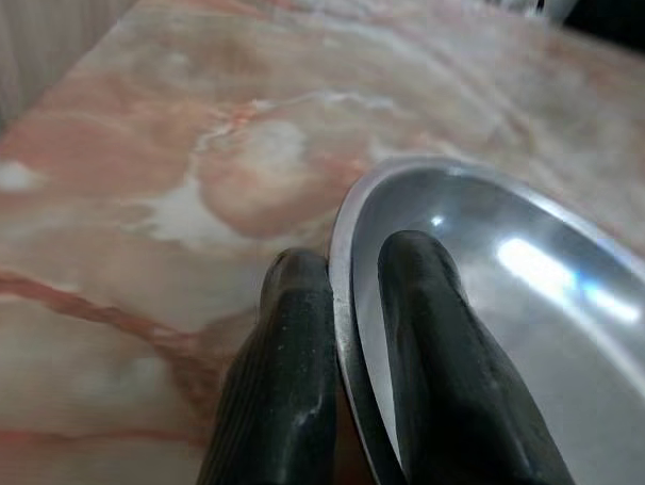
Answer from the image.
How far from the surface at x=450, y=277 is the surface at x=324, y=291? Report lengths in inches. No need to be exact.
1 in

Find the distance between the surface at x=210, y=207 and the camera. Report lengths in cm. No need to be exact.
18 cm

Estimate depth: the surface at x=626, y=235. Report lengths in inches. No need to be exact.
10 in

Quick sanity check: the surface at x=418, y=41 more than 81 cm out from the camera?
No

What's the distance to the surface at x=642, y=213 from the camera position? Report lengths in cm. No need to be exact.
30 cm

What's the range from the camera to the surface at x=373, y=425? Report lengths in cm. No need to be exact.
7 cm

